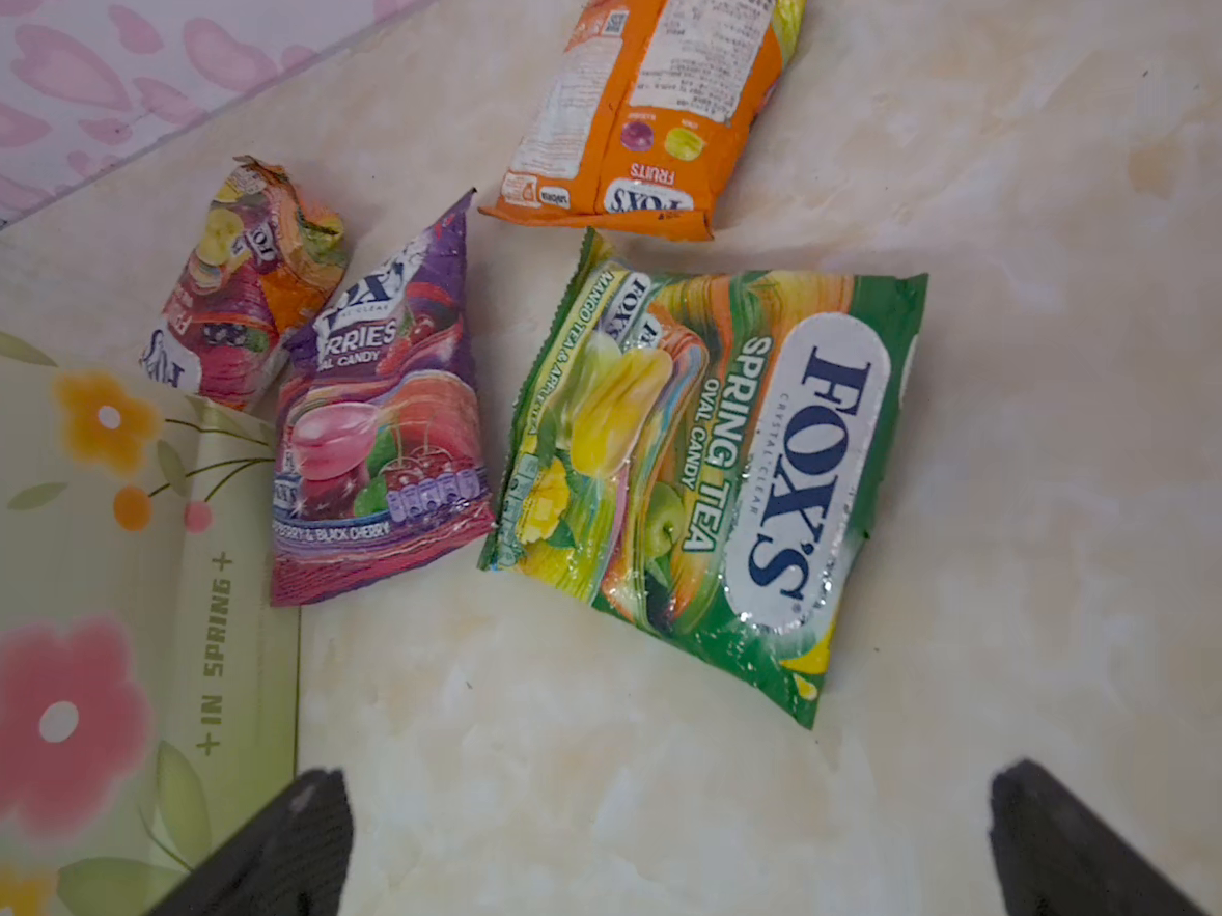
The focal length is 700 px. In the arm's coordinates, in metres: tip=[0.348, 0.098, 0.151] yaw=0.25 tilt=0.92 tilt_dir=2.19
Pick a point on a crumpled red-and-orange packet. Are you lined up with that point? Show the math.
Crumpled red-and-orange packet: at (247, 289)
Where the gripper would land if lowered straight down: (862, 751)
Offset right in the image: about -0.283 m
Offset up in the image: about 0.196 m
Image right, in the arm's axes = (cos(yaw), sin(yaw)) = (cos(0.25), sin(0.25)) = (0.969, 0.247)
Image up, in the arm's axes = (-sin(yaw), cos(yaw)) = (-0.247, 0.969)
Move = offset right * image right + offset up * image up = -0.283 * (0.969, 0.247) + 0.196 * (-0.247, 0.969) = (-0.323, 0.120) m
Goal = tip + move = (0.348, 0.098) + (-0.323, 0.120) = (0.025, 0.218) m
Distance to move = sqrt((-0.323)^2 + 0.120^2) = 0.345 m
Lined up (within 0.02 m)? 0.345 >= 0.02, so no
